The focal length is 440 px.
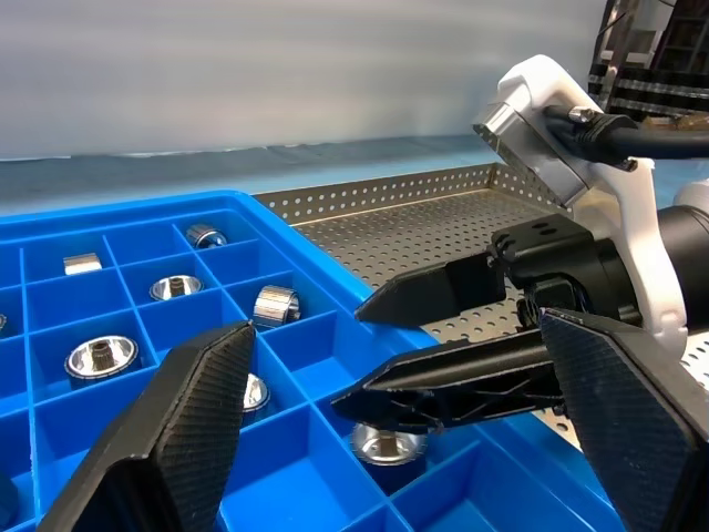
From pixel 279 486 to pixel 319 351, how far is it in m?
0.09

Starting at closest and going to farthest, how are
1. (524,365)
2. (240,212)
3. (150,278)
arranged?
(524,365) < (150,278) < (240,212)

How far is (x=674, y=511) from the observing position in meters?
0.06

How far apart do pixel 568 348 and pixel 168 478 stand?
79mm

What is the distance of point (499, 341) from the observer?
136mm

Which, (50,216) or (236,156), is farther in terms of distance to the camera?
(236,156)

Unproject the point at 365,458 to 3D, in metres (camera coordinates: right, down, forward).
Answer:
(0.004, 0.084, 0.192)

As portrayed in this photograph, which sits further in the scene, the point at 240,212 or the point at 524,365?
the point at 240,212

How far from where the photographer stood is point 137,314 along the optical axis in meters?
0.24

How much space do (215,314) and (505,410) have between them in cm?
20.3

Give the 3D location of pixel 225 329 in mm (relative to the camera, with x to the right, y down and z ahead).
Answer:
(-28, 13, 93)

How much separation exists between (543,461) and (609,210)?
88mm

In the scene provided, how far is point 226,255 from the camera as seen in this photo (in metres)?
0.33

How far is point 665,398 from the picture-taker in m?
0.06

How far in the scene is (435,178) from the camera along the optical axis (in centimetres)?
58.3

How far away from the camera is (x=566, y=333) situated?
9.3 centimetres

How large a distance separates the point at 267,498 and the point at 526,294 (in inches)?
5.55

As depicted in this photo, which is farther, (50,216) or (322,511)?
(50,216)

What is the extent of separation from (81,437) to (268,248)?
172 mm

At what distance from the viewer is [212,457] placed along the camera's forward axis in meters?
0.08

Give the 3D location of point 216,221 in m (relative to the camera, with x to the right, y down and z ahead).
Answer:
(-0.118, -0.041, 0.371)

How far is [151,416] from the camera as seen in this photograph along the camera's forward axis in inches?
2.56

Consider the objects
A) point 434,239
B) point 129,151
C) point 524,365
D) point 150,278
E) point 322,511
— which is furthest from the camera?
point 129,151
